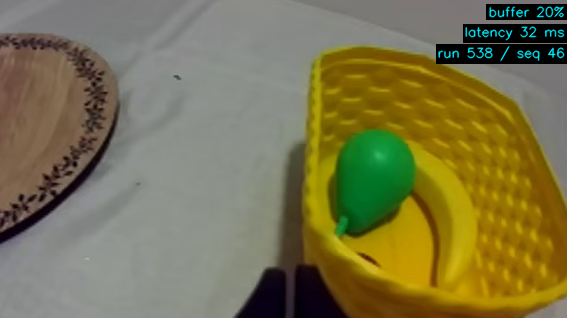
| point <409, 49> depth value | 57.7 centimeters |
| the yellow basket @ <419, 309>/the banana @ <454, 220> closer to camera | The yellow basket |
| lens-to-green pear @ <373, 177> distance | 31.8 centimeters |
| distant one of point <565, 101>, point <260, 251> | Point <565, 101> |
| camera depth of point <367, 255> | 32.6 centimeters |
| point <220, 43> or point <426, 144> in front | Point <426, 144> |
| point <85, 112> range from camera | 37.5 centimeters |
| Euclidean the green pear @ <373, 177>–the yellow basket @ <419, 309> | 13.5 centimeters |
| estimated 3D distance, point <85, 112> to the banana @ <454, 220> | 32.2 centimeters |
